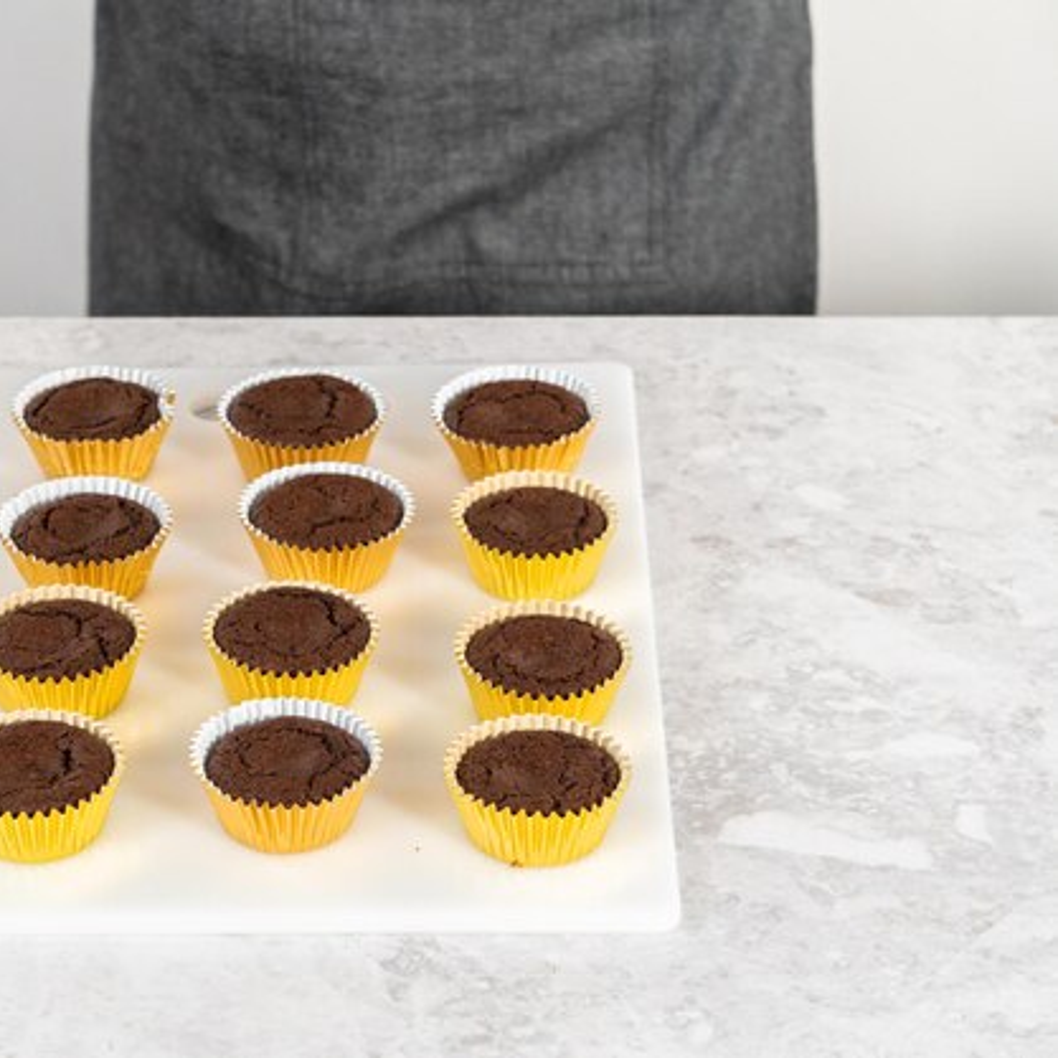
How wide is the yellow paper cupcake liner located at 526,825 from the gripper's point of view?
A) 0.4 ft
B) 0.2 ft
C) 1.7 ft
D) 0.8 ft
B
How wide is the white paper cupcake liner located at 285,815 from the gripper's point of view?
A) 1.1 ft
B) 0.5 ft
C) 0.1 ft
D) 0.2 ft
D
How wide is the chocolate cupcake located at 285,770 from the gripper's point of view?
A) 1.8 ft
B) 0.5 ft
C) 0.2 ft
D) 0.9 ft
C
